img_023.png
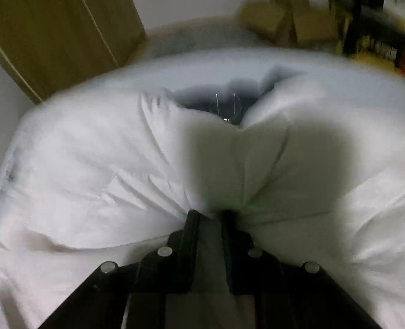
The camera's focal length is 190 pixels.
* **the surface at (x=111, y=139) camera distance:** 14.6cm
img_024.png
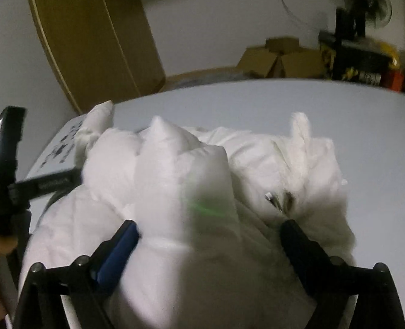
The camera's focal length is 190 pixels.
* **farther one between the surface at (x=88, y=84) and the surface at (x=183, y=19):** The surface at (x=183, y=19)
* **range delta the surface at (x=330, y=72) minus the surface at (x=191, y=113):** 47.2cm
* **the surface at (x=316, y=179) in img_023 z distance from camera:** 11.9cm
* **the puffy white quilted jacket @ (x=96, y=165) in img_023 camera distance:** 15.0cm
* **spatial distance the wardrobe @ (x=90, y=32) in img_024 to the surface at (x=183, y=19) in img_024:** 91.8cm
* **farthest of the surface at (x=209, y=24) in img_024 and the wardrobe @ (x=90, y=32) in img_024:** The surface at (x=209, y=24) in img_024
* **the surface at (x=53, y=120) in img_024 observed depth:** 49.7cm
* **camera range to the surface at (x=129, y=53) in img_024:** 96.9cm
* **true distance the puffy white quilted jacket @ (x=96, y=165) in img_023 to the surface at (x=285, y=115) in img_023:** 16.7cm
